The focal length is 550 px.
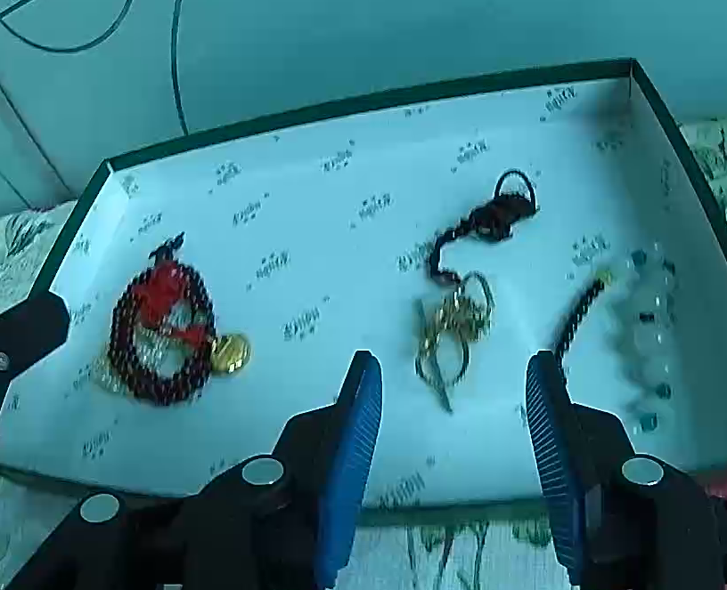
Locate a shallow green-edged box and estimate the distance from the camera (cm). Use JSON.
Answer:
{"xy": [722, 229], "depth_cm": 17.0}

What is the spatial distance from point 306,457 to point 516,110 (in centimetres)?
24.1

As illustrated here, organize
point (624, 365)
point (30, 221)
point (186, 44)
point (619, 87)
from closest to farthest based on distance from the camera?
point (624, 365) → point (619, 87) → point (186, 44) → point (30, 221)

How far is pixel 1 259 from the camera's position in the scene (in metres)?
0.377

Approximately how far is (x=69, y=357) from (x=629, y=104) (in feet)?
1.105

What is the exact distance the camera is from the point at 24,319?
0.496ft

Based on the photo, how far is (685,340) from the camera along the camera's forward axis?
180 mm

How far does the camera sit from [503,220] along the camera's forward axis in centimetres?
23.7

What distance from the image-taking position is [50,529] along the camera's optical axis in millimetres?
216

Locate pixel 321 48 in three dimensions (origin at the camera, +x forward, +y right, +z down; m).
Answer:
(0.304, -0.029, -0.145)

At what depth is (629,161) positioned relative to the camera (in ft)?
0.797

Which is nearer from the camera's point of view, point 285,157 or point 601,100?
point 601,100

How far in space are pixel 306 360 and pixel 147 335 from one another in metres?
0.079

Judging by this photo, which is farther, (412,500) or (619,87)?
(619,87)

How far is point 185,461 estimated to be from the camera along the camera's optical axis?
0.720 ft

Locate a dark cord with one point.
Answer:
(496, 216)

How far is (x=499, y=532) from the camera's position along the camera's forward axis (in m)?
0.169

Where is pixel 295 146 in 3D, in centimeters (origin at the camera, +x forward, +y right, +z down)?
(30.8, -4.1, -8.5)

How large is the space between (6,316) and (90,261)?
0.180 m
